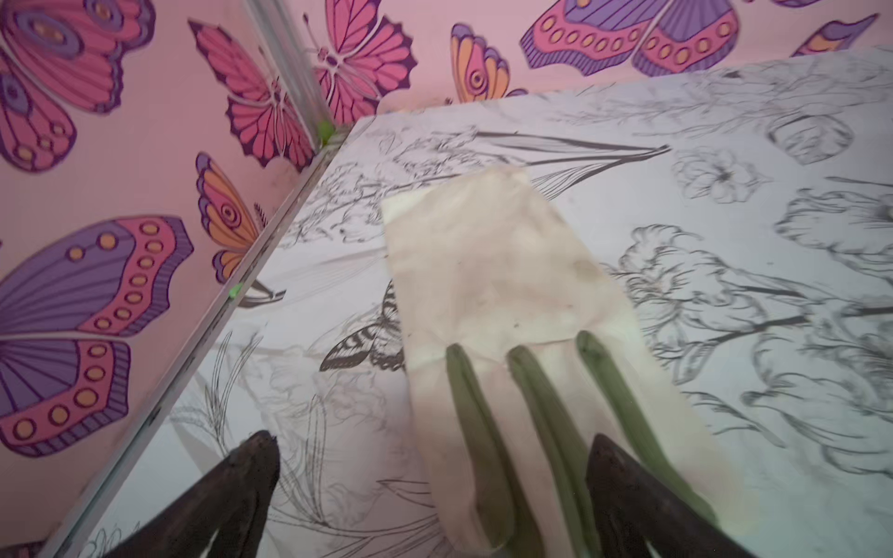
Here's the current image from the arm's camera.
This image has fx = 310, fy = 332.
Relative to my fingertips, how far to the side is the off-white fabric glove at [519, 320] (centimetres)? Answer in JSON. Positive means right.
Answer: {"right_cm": 4.8}
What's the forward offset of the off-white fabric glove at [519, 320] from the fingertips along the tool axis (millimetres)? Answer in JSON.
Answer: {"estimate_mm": 80}
